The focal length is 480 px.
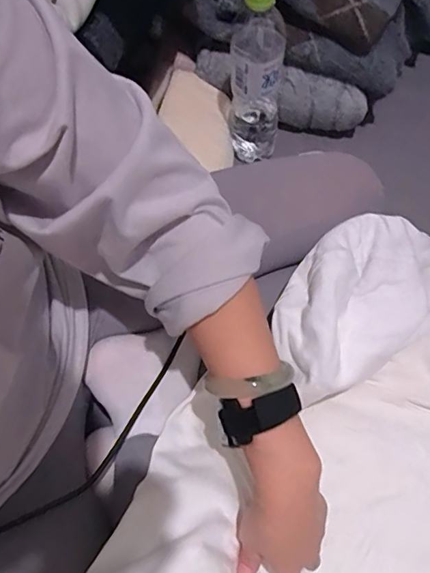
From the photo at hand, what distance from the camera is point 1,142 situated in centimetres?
25.1

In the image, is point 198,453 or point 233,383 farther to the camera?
point 198,453

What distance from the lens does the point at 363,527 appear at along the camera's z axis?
470 millimetres

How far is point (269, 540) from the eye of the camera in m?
0.343

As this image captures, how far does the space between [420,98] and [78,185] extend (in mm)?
691

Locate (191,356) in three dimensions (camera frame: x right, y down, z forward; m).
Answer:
(-0.024, 0.073, 0.499)

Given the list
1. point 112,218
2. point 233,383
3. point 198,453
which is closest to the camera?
point 112,218

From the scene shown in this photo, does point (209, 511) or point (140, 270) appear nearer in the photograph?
point (140, 270)

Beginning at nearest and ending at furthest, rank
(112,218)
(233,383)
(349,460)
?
1. (112,218)
2. (233,383)
3. (349,460)

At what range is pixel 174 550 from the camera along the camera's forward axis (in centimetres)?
36.2

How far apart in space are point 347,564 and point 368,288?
0.277 m

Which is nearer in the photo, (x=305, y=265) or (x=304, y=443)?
(x=304, y=443)

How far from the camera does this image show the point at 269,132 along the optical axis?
692 mm

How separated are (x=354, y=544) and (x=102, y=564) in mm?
256

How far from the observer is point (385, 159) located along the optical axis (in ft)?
2.525

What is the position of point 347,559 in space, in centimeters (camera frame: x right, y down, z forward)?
(13.3, 27.4, 45.7)

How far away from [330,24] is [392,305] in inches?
14.52

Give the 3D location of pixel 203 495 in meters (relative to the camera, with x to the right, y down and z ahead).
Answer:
(-0.010, 0.179, 0.398)

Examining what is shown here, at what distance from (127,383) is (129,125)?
0.859ft

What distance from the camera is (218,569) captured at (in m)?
0.364

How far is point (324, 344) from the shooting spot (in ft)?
1.399

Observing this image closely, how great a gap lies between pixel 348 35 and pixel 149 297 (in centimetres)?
45.4

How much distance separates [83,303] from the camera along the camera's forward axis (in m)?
0.455
